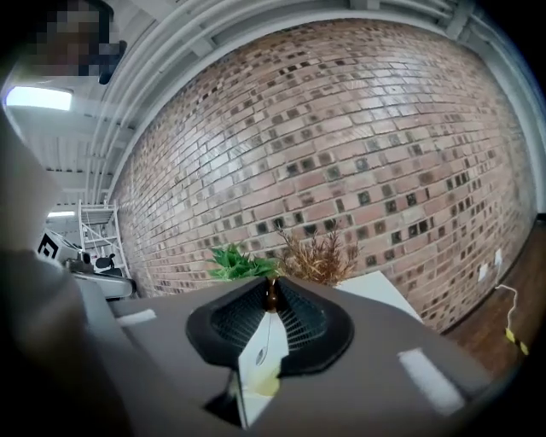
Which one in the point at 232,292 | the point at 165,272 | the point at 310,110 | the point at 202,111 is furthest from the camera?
the point at 165,272

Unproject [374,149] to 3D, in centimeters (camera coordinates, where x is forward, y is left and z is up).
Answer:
(37.6, -37.0, 24.4)

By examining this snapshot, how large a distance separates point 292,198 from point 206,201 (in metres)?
0.428

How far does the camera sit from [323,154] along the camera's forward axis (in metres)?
0.434

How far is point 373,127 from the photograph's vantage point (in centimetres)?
36.5

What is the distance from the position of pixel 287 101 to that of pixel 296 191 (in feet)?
1.355

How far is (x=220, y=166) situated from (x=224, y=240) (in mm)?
355

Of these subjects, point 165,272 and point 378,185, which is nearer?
point 378,185

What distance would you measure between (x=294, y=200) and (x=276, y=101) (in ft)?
1.498

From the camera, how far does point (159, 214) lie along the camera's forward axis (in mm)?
748

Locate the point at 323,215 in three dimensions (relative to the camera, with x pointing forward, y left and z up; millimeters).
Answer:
(450, -180, 0)

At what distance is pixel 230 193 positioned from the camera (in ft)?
1.826

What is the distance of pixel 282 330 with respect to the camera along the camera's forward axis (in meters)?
0.295

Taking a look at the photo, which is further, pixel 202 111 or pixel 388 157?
pixel 202 111

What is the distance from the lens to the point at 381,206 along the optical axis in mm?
385

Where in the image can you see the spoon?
(274, 295)

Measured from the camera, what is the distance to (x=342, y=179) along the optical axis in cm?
42.2

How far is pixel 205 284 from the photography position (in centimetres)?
64.9
